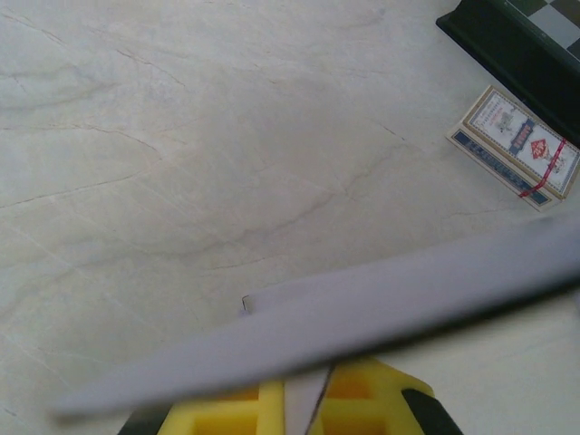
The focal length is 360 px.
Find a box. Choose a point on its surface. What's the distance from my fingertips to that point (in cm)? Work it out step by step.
Where the fingertips would meet: pixel (287, 353), depth ≈ 9.3 cm
Box: pixel (498, 133), depth ≈ 25.6 cm
Forward = object depth − fingertip depth = 25.6 − 9.3 = 16.3 cm
Right of the fingertips ≈ 15.4 cm
Down from the fingertips ≈ -9.7 cm
Total distance = √(forward² + right² + down²) = √(16.3² + 15.4² + (-9.7)²) = 24.4 cm
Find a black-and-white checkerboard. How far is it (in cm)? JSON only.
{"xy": [556, 17], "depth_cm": 29.8}
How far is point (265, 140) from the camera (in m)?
0.231
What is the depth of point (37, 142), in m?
0.197
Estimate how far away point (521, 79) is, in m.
0.300
